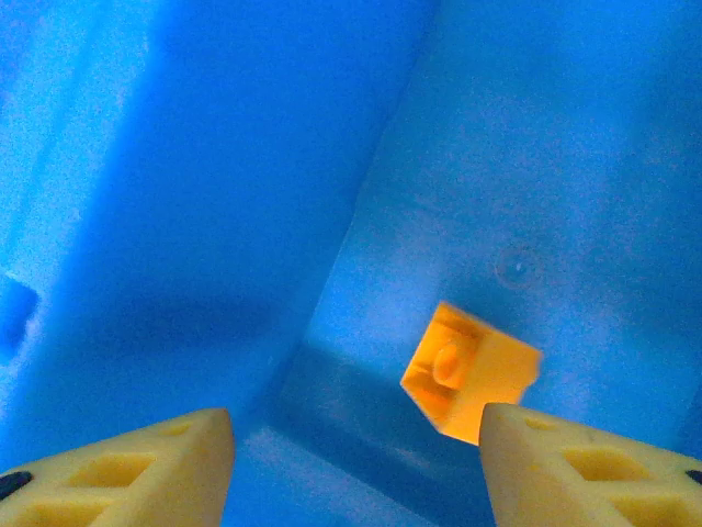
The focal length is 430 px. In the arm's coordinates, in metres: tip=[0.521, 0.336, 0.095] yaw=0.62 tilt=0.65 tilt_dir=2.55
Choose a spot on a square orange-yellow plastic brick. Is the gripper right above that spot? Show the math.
Square orange-yellow plastic brick: pixel (468, 372)
Spot straight below the gripper: (401, 388)
Offset right in the image ≈ 0.024 m
Offset up in the image ≈ 0.008 m
Image right, in the arm's axes = (cos(yaw), sin(yaw)) = (cos(0.62), sin(0.62)) = (0.814, 0.581)
Image up, in the arm's axes = (-sin(yaw), cos(yaw)) = (-0.581, 0.814)
Move = offset right * image right + offset up * image up = 0.024 * (0.814, 0.581) + 0.008 * (-0.581, 0.814) = (0.015, 0.020) m
Target = tip + move = (0.521, 0.336) + (0.015, 0.020) = (0.536, 0.356) m
Length of the move = sqrt(0.015^2 + 0.020^2) = 0.025 m
Lined up (within 0.02 m)? 0.025 >= 0.02, so no
